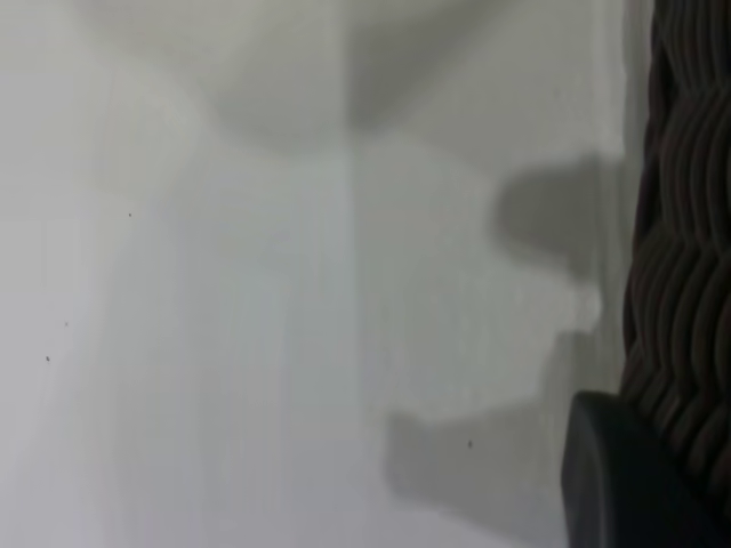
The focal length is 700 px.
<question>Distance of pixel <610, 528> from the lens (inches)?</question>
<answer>3.4 inches</answer>
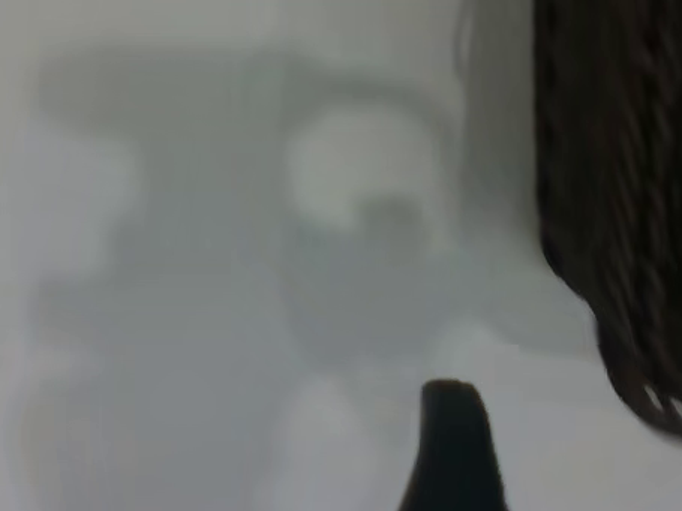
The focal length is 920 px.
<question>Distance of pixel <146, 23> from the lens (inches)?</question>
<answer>12.5 inches</answer>
